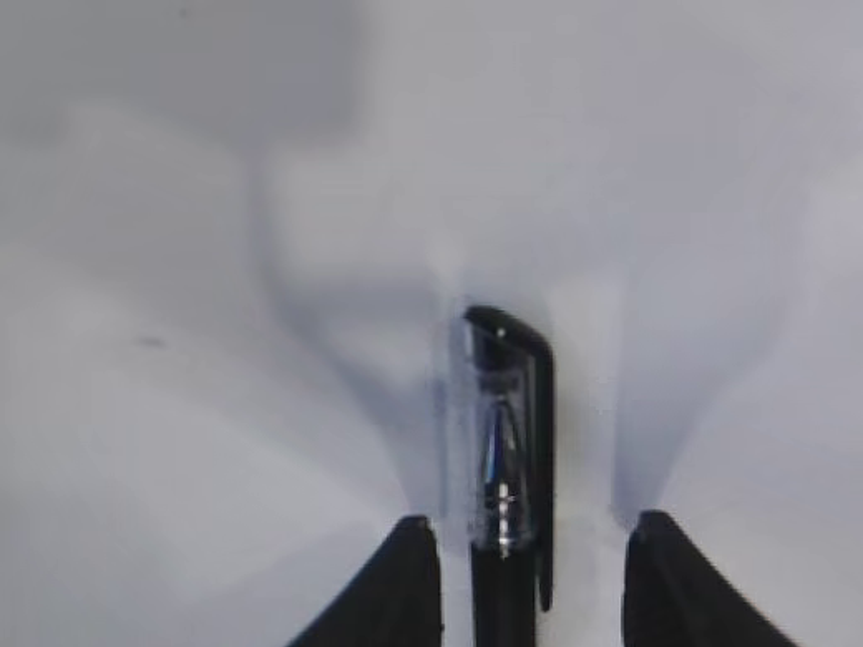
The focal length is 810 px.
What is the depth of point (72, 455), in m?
0.133
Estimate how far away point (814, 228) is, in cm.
11.6
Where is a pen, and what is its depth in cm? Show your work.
Pixel: (510, 548)
Edge pixels: (470, 552), (551, 550)
Size in pixels = √((551 - 470)² + (552 - 550)²) = 81 px
Actual size ≈ 1.3 cm
Depth = focal length × actual size / size in pixels = 810 × 1.3 / 81 = 13.0 cm
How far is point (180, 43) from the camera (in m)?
0.112
